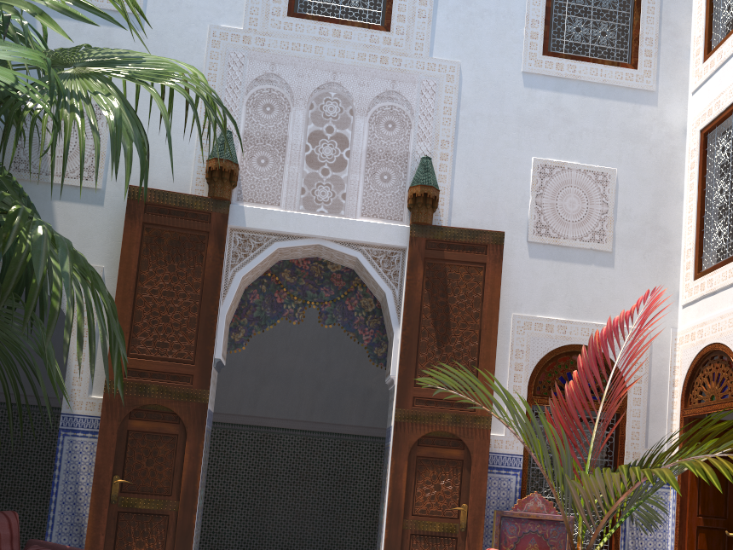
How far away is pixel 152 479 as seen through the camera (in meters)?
4.09

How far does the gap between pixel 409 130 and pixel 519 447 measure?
2079 mm

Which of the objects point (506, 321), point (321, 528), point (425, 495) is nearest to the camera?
point (425, 495)

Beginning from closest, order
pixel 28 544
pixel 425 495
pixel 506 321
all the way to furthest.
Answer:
pixel 28 544, pixel 425 495, pixel 506 321

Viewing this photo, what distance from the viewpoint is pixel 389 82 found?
4954 millimetres

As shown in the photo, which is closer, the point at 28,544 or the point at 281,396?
the point at 28,544

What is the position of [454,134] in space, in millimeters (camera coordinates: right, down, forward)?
(556, -864, 4914)

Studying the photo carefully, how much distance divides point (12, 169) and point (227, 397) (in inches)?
123

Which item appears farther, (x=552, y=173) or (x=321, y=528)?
(x=321, y=528)

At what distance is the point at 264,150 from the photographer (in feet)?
15.6

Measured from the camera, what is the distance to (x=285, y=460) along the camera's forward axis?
6.93 m

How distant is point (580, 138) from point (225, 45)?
2290mm

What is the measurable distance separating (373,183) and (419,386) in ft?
4.23

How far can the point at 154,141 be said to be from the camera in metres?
4.71

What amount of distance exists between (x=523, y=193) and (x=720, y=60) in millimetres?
1395

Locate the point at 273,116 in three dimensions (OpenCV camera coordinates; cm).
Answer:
(-57, -94, 482)

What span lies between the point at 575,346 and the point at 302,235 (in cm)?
182

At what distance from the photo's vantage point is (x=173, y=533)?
403 cm

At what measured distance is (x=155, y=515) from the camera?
4.04 metres

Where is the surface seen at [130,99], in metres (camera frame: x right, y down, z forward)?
(-1.40, -1.02, 4.76)

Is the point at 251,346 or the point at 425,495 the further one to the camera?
the point at 251,346

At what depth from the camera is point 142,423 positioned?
416 centimetres

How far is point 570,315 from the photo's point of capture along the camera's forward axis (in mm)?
4674
